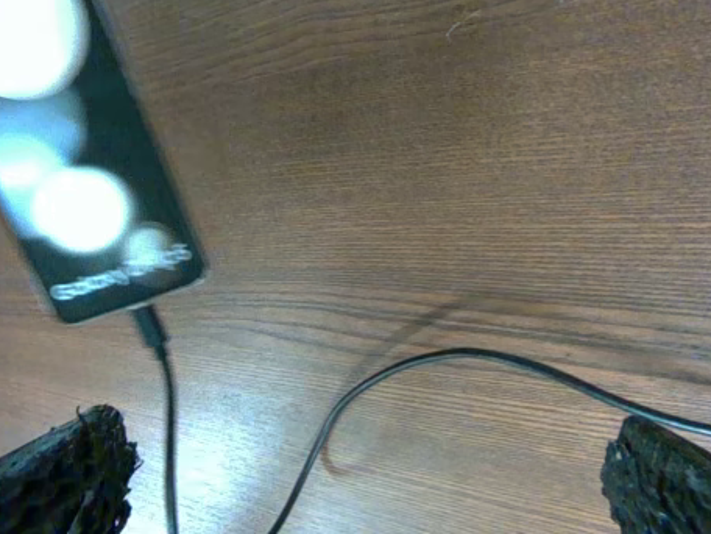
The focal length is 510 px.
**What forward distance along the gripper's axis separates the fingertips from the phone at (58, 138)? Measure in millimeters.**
In the pointing direction, the distance still to close between the jaws and the phone at (58, 138) is 122 millimeters.

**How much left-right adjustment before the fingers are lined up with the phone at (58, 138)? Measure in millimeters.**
I need to move sideways to line up with the phone at (58, 138), and the move is 123 millimeters to the left.

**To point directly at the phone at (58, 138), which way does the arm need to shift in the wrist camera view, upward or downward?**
In this camera frame, the fingers aim at the phone at (58, 138) once they move up.

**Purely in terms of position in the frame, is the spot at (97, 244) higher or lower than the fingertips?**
The spot at (97, 244) is higher in the frame.

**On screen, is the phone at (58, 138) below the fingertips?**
No.

